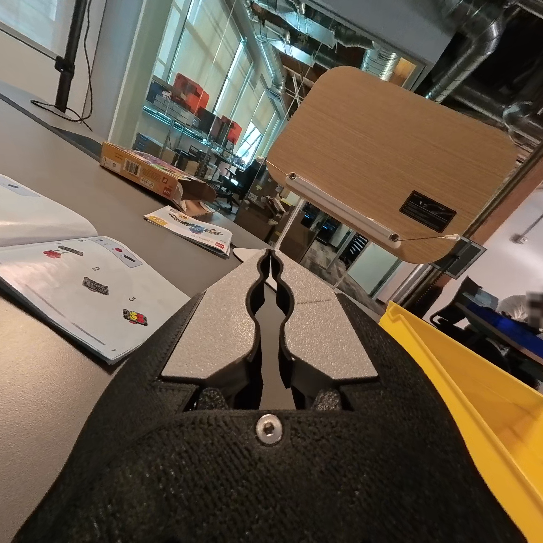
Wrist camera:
The estimated depth of the spot at (255,338) from the camera is 76 mm.
The Euclidean distance from the spot at (81,19) to the spot at (259,234) measures 2364 mm.
The spot at (400,374) has a depth from the camera of 65 mm.
Measured from the camera, the spot at (81,19) is 621 mm away.
The spot at (230,183) is more remote from the camera than the spot at (37,257) by 3921 mm.
The image puts the spot at (259,234) at a depth of 2947 mm.
From where the picture was taken, the spot at (0,211) is about 194 mm away.
The actual distance between the spot at (255,338) and the spot at (0,211) is close to 265 mm.
